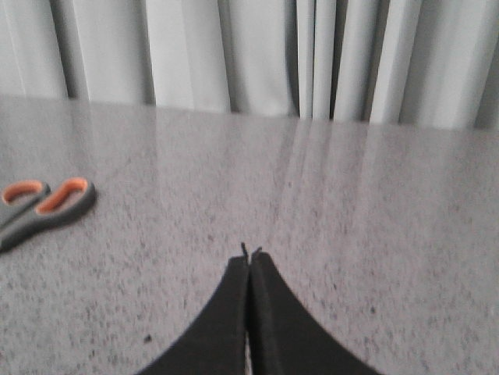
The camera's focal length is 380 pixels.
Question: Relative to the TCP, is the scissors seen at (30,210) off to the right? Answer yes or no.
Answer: No.

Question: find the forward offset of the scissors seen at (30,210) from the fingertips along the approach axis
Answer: ~0.177 m.

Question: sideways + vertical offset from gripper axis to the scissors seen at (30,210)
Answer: Left 0.172 m, down 0.058 m.

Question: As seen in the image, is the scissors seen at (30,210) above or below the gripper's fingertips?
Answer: Above.

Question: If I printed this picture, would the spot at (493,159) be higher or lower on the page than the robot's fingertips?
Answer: Higher.

